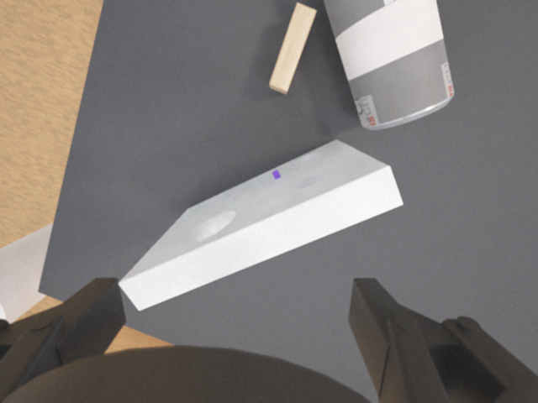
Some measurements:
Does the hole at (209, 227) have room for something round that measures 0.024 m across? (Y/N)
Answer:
Y
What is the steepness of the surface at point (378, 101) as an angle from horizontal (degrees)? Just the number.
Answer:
47
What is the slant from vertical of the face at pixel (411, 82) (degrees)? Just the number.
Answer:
81
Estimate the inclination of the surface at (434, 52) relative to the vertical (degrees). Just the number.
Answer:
64
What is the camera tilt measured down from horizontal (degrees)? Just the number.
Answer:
71
